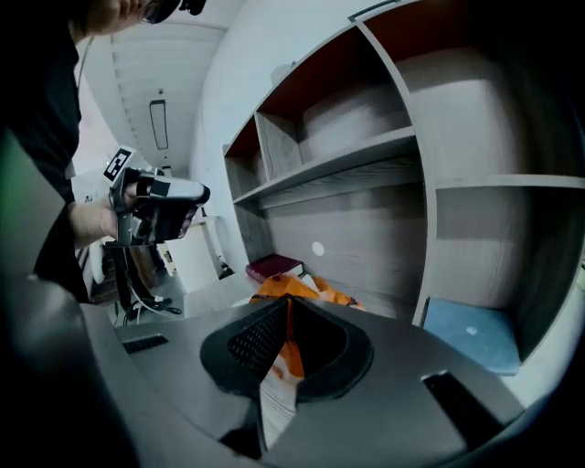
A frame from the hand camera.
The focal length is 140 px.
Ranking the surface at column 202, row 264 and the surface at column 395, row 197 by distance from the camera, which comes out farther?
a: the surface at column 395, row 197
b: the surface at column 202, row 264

b

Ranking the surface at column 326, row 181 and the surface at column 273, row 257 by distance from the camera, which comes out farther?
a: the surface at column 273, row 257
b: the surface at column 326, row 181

a

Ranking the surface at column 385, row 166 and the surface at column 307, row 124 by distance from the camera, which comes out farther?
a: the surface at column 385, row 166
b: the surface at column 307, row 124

b

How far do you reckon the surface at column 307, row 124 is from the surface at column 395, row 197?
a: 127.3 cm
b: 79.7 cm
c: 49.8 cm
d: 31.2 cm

d

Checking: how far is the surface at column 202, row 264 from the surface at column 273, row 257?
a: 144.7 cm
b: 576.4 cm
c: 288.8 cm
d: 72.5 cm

d

